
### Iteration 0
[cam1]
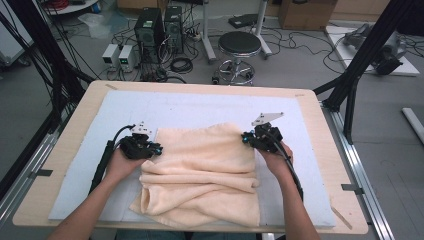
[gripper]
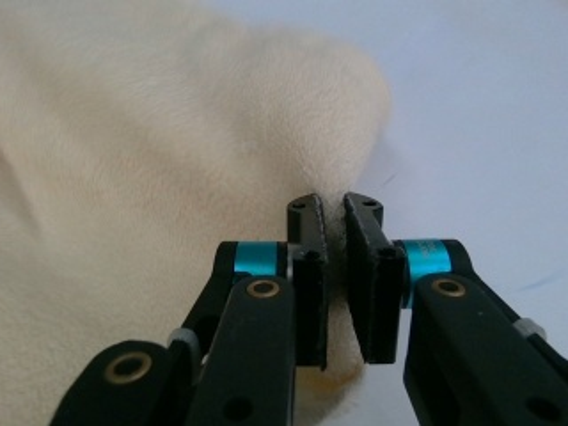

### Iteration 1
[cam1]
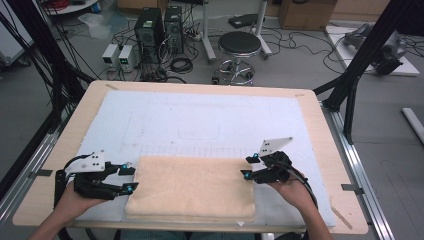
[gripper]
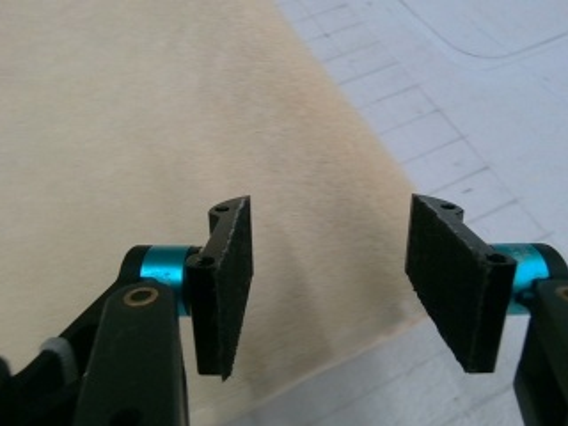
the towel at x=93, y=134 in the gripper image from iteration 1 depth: 8 in.
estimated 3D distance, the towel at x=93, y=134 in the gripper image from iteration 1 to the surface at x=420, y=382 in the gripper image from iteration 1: 7 in.
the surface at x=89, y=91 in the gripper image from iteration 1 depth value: 8 in.
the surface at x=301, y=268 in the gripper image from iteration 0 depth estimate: 3 in.
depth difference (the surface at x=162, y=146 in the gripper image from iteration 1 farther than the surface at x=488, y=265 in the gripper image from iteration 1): 5 in.
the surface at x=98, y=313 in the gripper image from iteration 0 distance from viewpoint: 6 in.
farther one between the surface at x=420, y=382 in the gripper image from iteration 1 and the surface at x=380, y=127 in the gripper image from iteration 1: The surface at x=380, y=127 in the gripper image from iteration 1.
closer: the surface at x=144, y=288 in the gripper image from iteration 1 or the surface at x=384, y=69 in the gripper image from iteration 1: The surface at x=144, y=288 in the gripper image from iteration 1.
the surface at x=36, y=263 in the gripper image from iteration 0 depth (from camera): 6 in.
